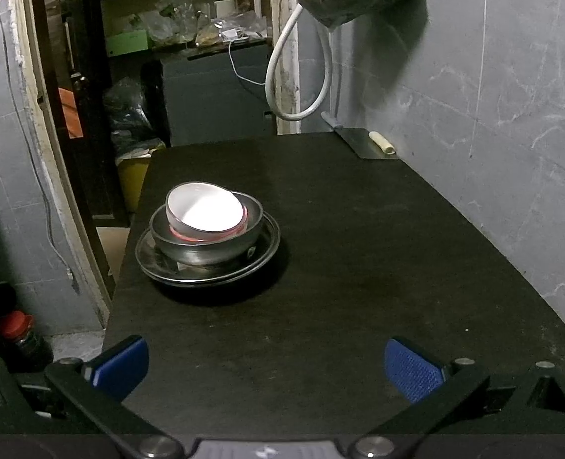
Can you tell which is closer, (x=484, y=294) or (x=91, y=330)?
(x=484, y=294)

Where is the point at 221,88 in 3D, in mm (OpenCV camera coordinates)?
(-222, -530, 1300)

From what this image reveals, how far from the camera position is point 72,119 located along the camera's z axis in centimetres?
155.6

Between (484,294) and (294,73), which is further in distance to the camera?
(294,73)

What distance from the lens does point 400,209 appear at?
0.517m

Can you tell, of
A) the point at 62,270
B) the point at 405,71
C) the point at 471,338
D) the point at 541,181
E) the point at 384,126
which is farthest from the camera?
the point at 62,270

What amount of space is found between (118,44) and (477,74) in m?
1.962

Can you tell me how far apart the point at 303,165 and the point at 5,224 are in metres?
0.991

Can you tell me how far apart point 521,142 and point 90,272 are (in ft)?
4.121

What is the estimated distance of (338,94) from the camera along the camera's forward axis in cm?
94.2

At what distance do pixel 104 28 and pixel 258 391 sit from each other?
7.268 ft

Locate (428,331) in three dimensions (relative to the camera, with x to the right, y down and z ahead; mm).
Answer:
(140, 96, 322)

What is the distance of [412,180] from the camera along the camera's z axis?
0.597 metres

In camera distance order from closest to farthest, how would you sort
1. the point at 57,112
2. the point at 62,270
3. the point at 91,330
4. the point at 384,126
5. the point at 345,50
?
1. the point at 384,126
2. the point at 345,50
3. the point at 57,112
4. the point at 62,270
5. the point at 91,330

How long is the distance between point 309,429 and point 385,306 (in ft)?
0.506

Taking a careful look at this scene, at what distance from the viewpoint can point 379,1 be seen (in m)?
0.526

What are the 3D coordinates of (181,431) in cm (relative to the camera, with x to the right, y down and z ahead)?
(-7.6, 15.3, 24.3)

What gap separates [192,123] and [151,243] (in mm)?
1049

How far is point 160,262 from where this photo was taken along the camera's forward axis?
390 millimetres

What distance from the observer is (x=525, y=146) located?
35.7 centimetres

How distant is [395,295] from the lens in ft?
1.202

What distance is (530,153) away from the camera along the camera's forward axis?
35.1 centimetres

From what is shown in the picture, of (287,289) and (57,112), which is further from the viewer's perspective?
(57,112)
